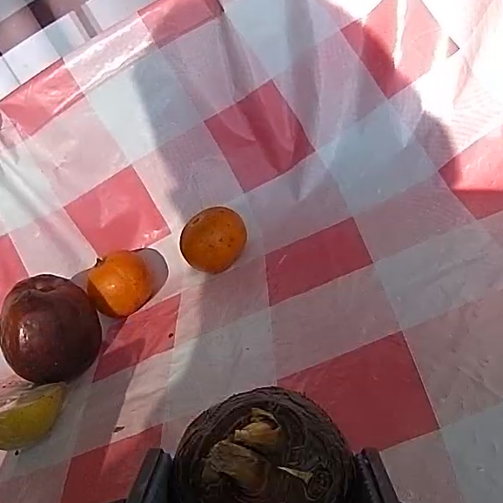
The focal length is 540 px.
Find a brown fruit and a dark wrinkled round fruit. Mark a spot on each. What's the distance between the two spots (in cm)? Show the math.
Brown fruit: pixel (49, 325), depth: about 28.4 cm
Dark wrinkled round fruit: pixel (261, 467), depth: about 10.6 cm
Gap in the image plane: about 12.3 cm
Depth gap = 28.4 - 10.6 = 17.8 cm
Total distance = sqrt(gap in the image plane^2 + depth gap^2) = sqrt(12.3^2 + 17.8^2) = 21.6 cm
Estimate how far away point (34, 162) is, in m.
0.328
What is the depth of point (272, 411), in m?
0.115
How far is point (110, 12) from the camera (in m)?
0.540
